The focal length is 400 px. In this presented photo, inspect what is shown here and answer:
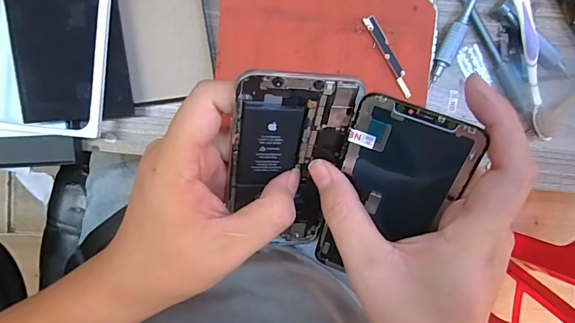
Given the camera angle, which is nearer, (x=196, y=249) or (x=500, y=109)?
(x=500, y=109)

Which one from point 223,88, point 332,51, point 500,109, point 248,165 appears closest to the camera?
point 500,109

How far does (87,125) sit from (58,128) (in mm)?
33

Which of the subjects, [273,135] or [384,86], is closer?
[273,135]

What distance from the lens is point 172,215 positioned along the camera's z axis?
0.213 meters

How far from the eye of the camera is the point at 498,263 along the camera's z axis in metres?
0.192

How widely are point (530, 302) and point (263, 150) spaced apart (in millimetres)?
1064

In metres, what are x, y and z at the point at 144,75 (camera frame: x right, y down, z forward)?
(-0.113, -0.069, 0.326)

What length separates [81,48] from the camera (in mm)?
301

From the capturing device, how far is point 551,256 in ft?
2.600

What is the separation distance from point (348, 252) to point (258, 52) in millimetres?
160

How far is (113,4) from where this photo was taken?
0.300m

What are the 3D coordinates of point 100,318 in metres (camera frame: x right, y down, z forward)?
(-0.111, 0.093, 0.247)

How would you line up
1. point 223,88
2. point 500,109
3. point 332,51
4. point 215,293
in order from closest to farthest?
point 500,109, point 223,88, point 332,51, point 215,293

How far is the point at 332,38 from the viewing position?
29.8 centimetres

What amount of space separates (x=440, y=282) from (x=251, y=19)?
0.705 ft

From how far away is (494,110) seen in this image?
0.190 meters

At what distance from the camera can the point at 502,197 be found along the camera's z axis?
18.5 centimetres

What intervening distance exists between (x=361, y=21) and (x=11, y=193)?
1.062 meters

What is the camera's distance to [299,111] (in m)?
0.220

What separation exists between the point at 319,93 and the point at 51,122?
8.71 inches

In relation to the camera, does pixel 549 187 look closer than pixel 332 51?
No

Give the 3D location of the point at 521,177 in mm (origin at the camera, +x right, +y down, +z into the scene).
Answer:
(109, 8, 183)
